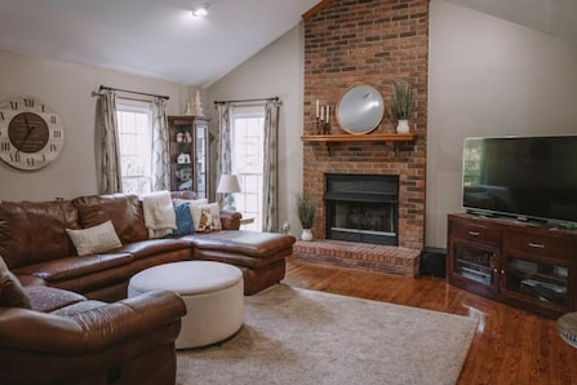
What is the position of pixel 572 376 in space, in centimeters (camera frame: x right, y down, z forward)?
(182, 117, 283)

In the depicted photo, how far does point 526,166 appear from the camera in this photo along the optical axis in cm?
419

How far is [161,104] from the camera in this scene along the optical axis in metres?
6.09

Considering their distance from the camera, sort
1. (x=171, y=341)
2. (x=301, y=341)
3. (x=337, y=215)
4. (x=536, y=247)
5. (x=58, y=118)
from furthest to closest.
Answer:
(x=337, y=215) → (x=58, y=118) → (x=536, y=247) → (x=301, y=341) → (x=171, y=341)

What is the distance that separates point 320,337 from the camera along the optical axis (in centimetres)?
330

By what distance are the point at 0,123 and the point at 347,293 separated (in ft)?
13.0

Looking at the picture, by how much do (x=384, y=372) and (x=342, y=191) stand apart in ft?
10.9

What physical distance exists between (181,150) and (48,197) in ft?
6.61

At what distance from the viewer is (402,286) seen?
473 centimetres

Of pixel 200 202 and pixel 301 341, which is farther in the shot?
pixel 200 202

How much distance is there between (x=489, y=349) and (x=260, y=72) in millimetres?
4796

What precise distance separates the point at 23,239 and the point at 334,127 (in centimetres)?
388

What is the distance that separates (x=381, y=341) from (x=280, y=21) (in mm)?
4433

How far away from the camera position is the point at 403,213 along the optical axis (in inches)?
215

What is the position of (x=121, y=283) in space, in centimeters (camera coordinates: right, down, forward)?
(-152, 83, 391)

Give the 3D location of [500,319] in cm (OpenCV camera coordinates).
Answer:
(185, 110, 383)

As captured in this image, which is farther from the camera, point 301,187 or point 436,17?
point 301,187

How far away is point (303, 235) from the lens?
5.98 metres

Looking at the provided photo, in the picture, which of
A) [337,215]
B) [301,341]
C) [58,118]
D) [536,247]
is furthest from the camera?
[337,215]

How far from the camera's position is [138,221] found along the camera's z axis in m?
4.77

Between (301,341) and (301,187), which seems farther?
(301,187)

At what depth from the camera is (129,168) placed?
19.4 feet

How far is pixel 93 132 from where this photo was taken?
531 centimetres
